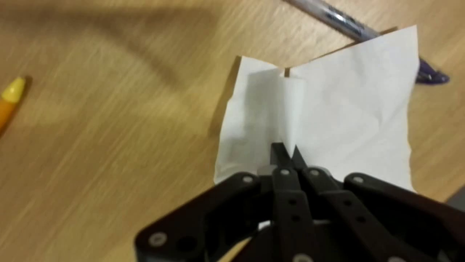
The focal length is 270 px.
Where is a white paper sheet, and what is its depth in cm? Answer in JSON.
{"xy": [330, 110], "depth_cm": 18.4}
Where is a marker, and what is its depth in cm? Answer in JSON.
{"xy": [357, 33], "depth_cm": 17.1}
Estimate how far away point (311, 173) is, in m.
0.127
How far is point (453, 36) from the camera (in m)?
0.184
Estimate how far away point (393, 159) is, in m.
0.205
